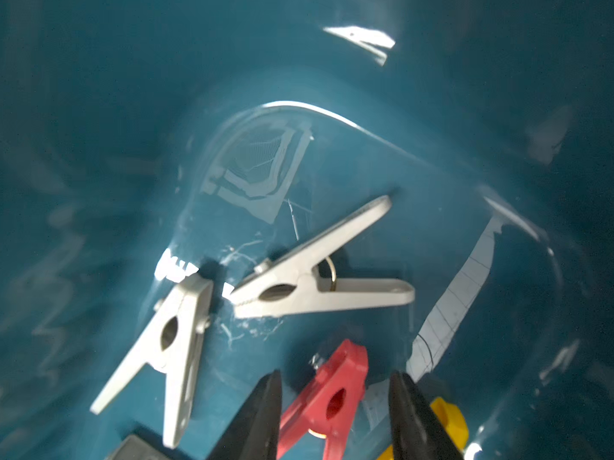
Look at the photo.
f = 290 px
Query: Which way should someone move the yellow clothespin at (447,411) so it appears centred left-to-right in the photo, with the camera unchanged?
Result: left
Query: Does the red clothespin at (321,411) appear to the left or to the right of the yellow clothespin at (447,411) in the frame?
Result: left
